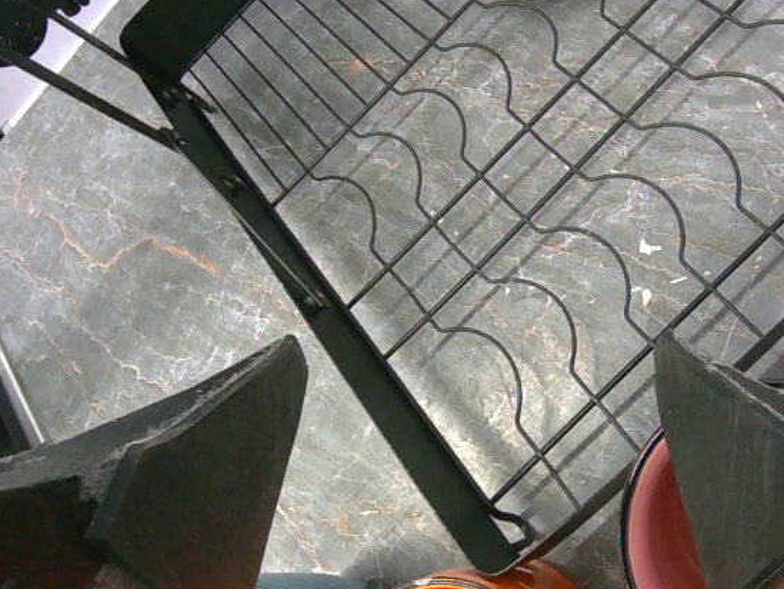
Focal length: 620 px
Which way along the left-right axis of the frame is the dish rack at x=547, y=177 from the hand? -> Right
Would the fingertips go beyond being level with the dish rack at x=547, y=177 if the gripper moved 70 mm the way it points? -> No
